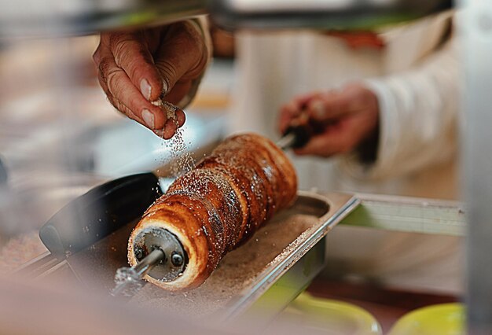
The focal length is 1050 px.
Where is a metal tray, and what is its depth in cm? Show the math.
Position in the image: (252, 291)
Opposite edges: (49, 274), (323, 251)
Span in the image = √((323 - 49)² + (274 - 251)²) = 275 px
True span ≈ 30.0 cm
Depth = focal length × true span / span in the image = 1050 × 30.0 / 275 = 114.5 cm
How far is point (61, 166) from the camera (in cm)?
114.1
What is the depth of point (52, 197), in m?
1.20
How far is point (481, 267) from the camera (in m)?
0.97
